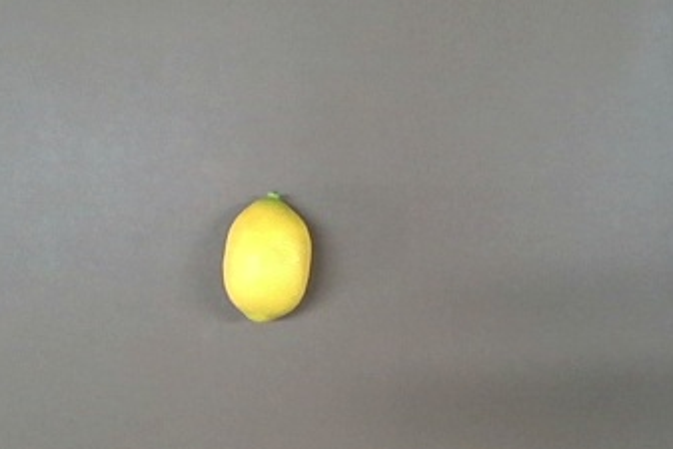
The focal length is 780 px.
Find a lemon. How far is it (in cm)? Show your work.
Position in the image: (270, 244)
Edges: (267, 194), (267, 320)
Apparent size = 320 - 194 = 126 px
True size ≈ 9.0 cm
Depth = focal length × true size / apparent size = 780 × 9.0 / 126 = 55.7 cm
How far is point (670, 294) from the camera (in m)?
0.589
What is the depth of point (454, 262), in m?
0.591
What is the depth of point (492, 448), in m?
0.597
